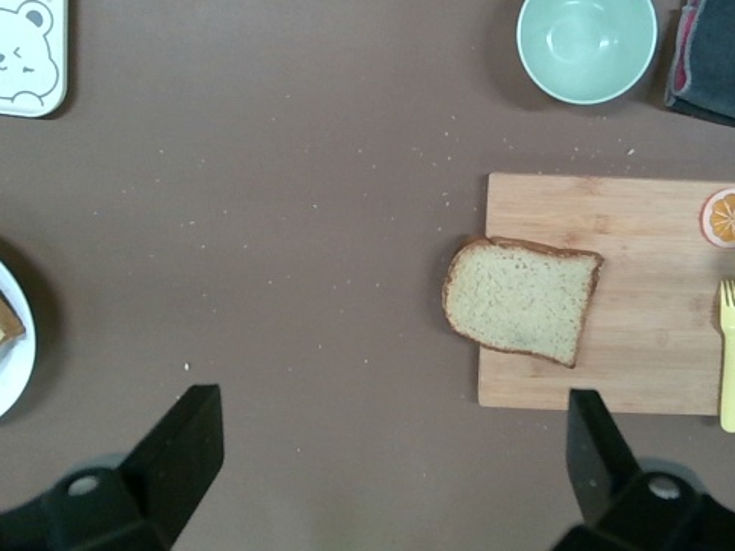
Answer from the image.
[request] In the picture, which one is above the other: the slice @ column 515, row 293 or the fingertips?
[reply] the slice @ column 515, row 293
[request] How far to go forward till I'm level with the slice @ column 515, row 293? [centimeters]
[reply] approx. 39.0cm
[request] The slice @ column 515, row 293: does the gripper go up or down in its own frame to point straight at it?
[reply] down
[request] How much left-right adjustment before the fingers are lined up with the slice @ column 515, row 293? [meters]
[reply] 0.087m right
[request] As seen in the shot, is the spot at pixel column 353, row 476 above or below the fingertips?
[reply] below
